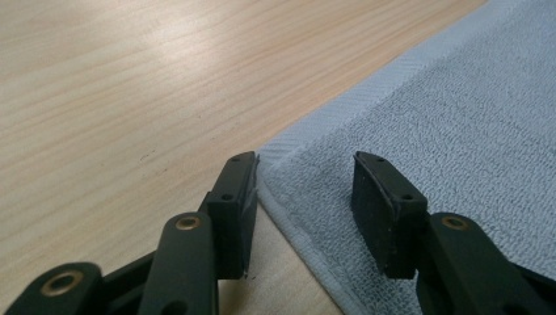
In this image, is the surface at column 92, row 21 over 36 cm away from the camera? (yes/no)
no
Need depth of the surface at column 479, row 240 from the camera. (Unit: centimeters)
6.1 cm
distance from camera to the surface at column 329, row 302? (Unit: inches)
4.1 in
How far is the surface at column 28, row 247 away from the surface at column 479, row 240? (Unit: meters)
0.140 m
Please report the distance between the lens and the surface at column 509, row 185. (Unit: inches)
5.1 in
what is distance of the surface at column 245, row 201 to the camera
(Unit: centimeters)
8.1 cm
